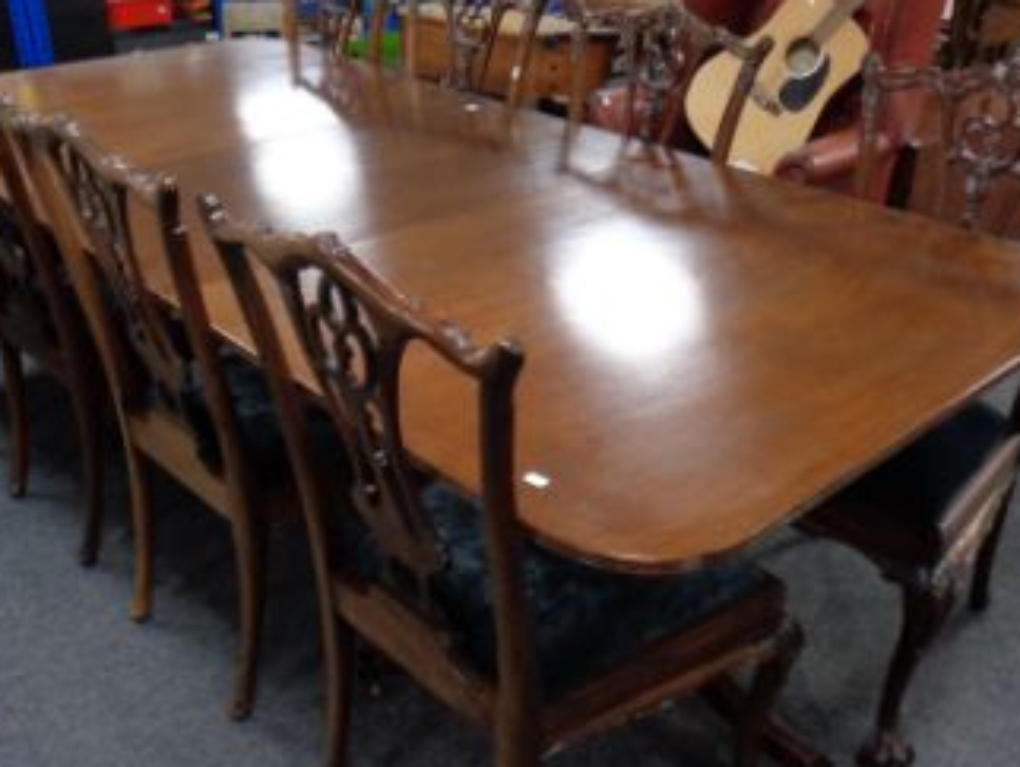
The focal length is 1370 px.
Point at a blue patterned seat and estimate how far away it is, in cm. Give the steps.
Position in the image: (565, 600)
Endpoints: (353, 568), (771, 584)
Size in pixels = sqrt((771 - 353)**2 + (584 - 568)**2) = 418 px
True size ~ 55.3 cm
Depth = focal length * true size / size in pixels = 1370 * 55.3 / 418 = 181.2 cm
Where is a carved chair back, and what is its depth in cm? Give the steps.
Position in the image: (369, 423)
Endpoints: (210, 201), (533, 695)
Size in pixels = sqrt((533 - 210)**2 + (695 - 201)**2) = 590 px
True size ~ 67.7 cm
Depth = focal length * true size / size in pixels = 1370 * 67.7 / 590 = 157.2 cm
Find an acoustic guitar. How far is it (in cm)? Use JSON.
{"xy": [815, 42], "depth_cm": 336.5}
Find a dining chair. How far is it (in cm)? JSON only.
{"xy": [476, 549], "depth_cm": 189.1}
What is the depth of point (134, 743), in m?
2.21
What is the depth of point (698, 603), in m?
1.82
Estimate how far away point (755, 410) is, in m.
1.66
